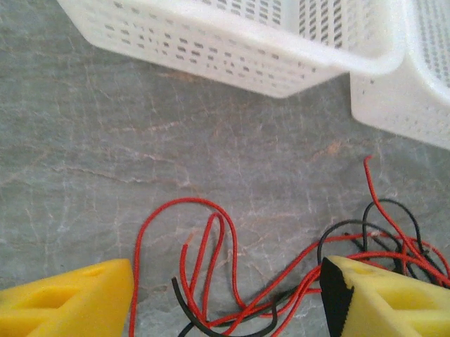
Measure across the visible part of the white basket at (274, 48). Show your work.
Real size ~ 22.7 cm
Edges: (105, 48), (403, 48)
Apparent size = 403 - 105 = 298 px
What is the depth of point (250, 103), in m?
0.267
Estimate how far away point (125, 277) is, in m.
0.088
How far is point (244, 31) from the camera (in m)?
0.151
